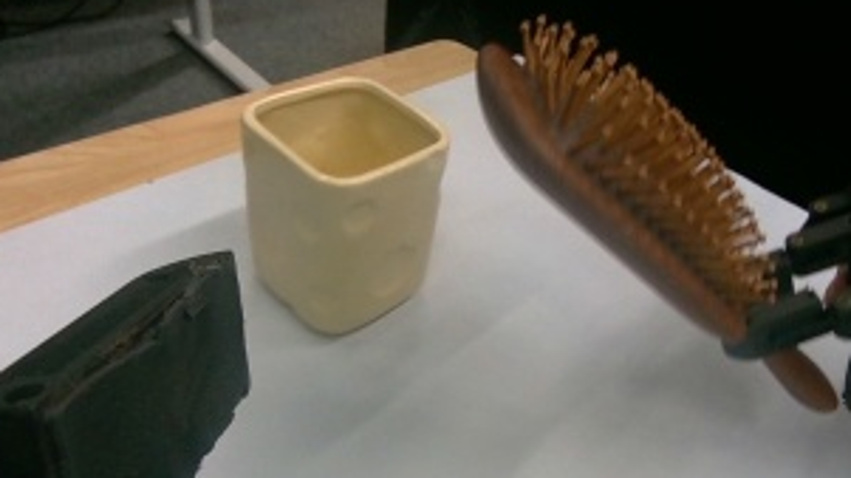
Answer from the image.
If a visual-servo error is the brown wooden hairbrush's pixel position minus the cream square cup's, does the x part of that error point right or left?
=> right
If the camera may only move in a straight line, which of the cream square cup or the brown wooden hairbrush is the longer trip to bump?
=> the cream square cup
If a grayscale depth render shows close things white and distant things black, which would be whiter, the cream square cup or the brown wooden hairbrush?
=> the brown wooden hairbrush
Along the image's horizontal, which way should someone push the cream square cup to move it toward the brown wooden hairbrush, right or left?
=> right
